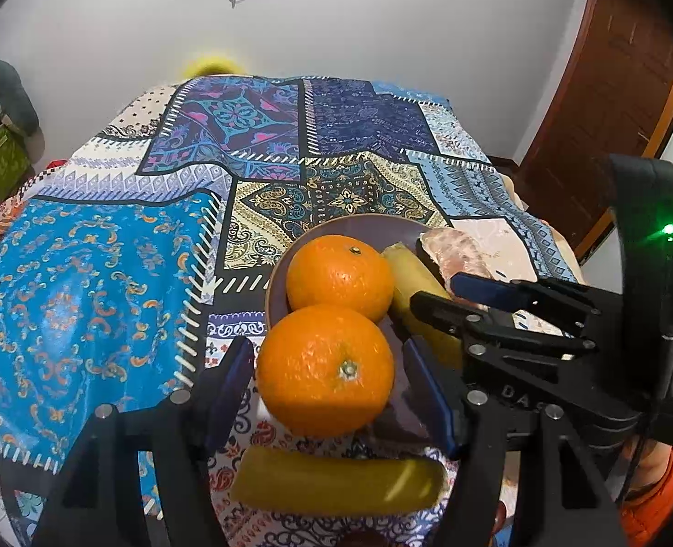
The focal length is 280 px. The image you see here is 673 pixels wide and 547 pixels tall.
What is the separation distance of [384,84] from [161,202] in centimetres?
44.9

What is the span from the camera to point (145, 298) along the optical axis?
0.17 metres

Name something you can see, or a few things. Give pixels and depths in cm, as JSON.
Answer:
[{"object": "banana", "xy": [336, 486], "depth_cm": 10.9}, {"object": "tablecloth", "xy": [98, 266], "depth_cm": 16.2}, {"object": "plate", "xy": [356, 228], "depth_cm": 24.3}]

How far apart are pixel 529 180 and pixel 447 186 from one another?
195.3cm

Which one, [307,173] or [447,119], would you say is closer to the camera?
[307,173]

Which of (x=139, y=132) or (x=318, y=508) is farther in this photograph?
(x=139, y=132)

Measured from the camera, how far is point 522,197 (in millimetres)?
1783

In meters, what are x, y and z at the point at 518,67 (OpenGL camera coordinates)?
(1.134, 1.250, -1.115)

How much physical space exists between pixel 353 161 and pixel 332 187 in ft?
0.17

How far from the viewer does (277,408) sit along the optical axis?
0.345ft

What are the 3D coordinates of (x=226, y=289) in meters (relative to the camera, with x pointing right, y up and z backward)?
(-0.079, -0.011, -0.193)

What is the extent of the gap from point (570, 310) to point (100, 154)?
0.46m

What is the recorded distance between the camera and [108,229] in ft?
0.61

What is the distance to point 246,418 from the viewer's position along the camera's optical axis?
142 mm

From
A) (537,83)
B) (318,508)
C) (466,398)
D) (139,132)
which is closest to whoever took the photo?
(466,398)

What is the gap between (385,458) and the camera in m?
0.14

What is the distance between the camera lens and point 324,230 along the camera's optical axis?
0.23m

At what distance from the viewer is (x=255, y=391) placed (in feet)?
0.50
